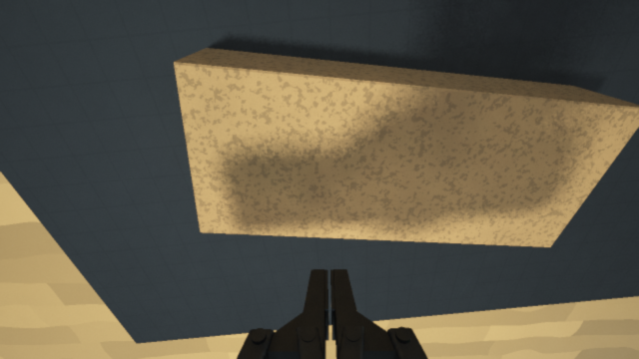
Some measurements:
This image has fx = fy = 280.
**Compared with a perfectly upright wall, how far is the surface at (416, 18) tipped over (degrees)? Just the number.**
90

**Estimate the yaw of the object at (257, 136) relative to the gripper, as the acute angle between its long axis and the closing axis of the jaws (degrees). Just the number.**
8

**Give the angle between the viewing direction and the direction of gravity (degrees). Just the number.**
32

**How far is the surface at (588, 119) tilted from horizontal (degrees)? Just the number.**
0

